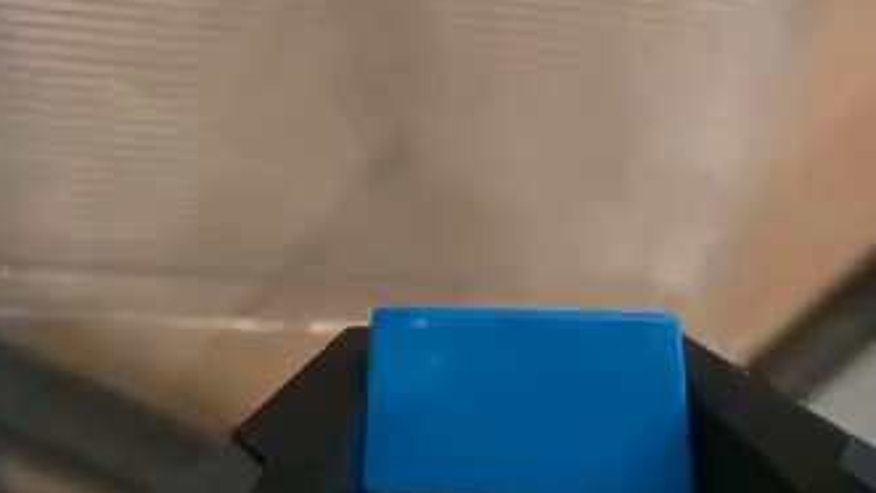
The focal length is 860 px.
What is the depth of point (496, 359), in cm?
8.2
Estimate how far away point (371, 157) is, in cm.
20.8
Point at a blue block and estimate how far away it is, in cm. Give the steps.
Position in the image: (525, 398)
Edge pixels: (369, 399), (686, 411)
Apparent size = √((686 - 369)² + (411 - 399)²) = 317 px
Physical size ≈ 3.0 cm
Depth = focal length · physical size / apparent size = 860 · 3.0 / 317 = 8.1 cm
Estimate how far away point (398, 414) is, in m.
0.08
